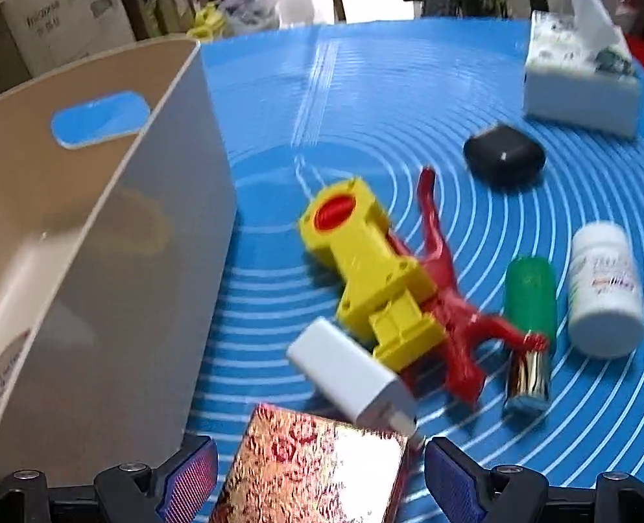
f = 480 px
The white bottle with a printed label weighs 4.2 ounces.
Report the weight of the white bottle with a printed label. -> The white bottle weighs 4.2 ounces.
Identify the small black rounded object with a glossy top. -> It looks like a computer mouse.
Looking at this photo, is the white charger at x=351, y=373 farther from the camera than the shiny red-gold box at x=312, y=496? Reply YES or NO. -> YES.
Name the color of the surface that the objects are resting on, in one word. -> Blue
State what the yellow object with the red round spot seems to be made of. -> It seems to be made of plastic.
